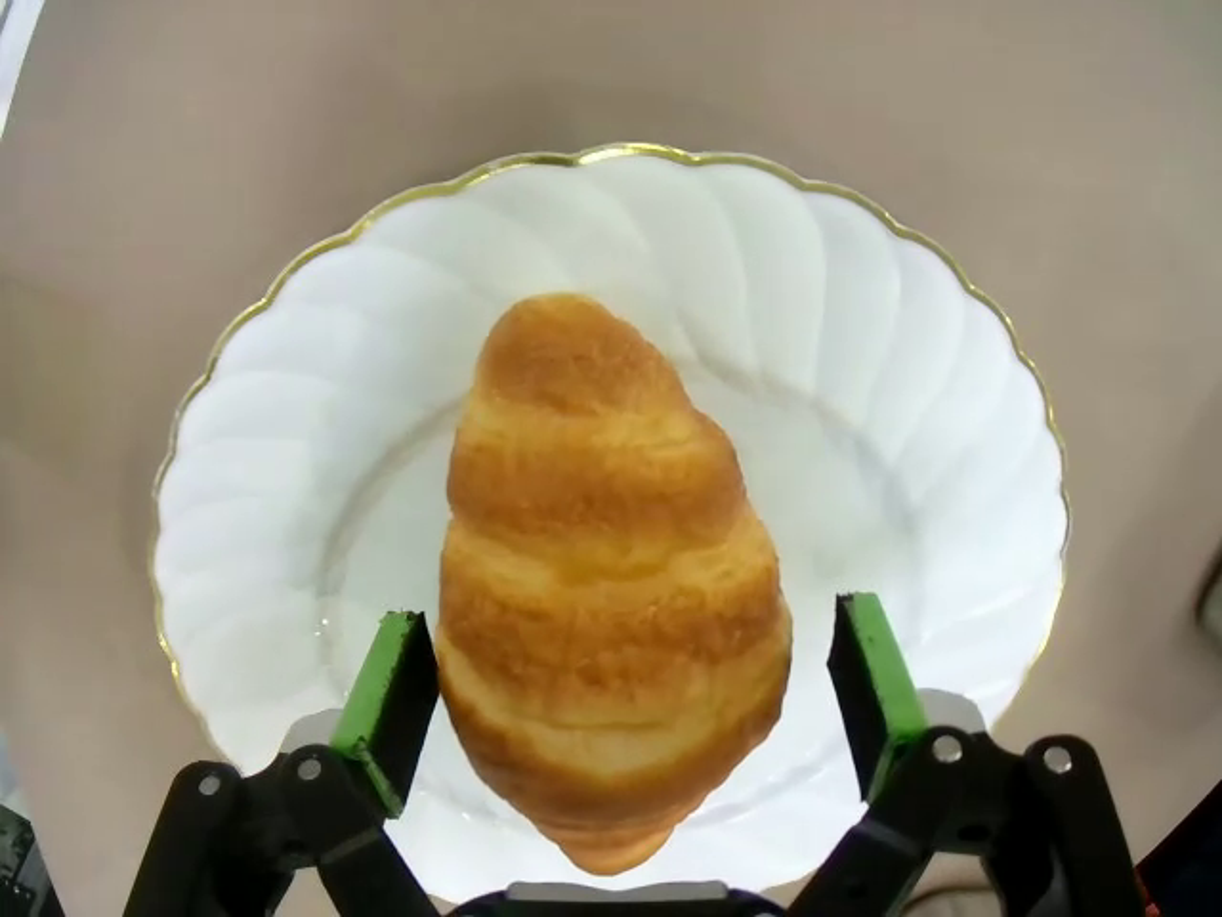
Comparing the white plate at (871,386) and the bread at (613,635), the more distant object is the white plate.
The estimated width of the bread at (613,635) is 6 cm.
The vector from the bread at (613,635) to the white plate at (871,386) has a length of 7 cm.
